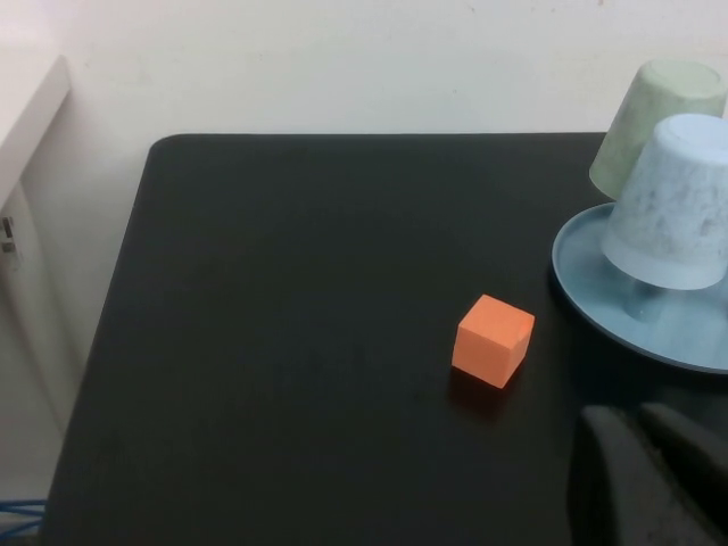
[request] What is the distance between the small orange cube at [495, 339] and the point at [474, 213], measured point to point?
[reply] 195 millimetres
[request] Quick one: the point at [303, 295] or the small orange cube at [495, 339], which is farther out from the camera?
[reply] the point at [303, 295]
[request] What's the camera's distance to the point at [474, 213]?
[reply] 595 millimetres
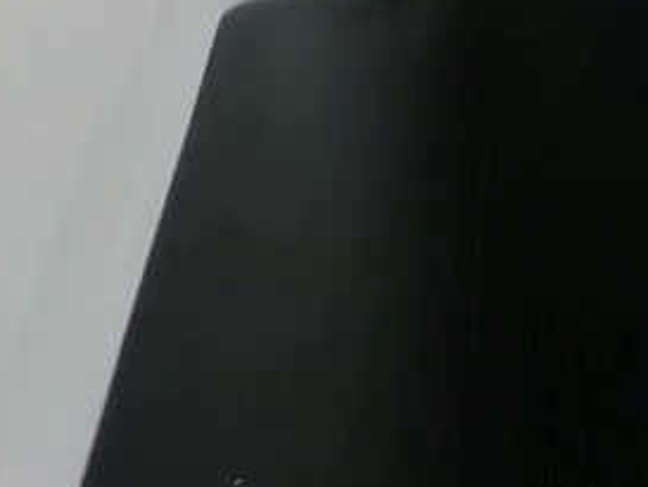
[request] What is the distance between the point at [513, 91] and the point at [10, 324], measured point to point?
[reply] 333 millimetres
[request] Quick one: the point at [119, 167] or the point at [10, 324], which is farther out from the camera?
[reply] the point at [119, 167]
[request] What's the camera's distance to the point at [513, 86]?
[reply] 710 millimetres
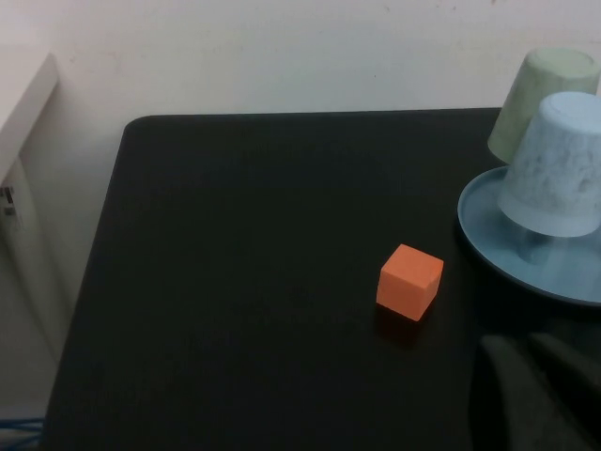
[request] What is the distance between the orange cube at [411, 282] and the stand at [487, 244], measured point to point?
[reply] 117 millimetres
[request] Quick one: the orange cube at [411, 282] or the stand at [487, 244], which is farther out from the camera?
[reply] the stand
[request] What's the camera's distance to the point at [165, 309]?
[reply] 442 millimetres
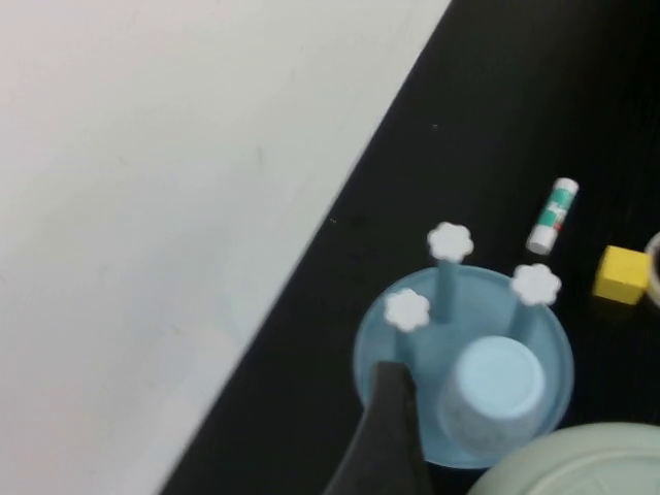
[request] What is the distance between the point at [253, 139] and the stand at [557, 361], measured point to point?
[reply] 321 millimetres
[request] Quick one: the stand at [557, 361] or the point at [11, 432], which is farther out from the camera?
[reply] the stand at [557, 361]
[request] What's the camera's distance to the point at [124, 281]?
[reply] 404 millimetres
